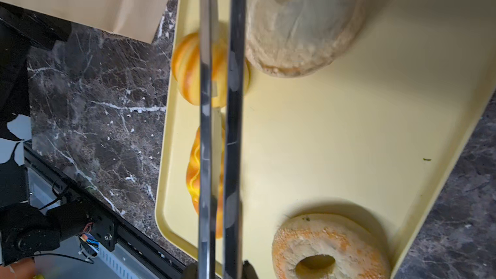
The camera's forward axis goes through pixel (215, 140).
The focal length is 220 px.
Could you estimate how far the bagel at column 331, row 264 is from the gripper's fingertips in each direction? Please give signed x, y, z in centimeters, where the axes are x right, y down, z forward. (10.6, 5.2, 10.8)
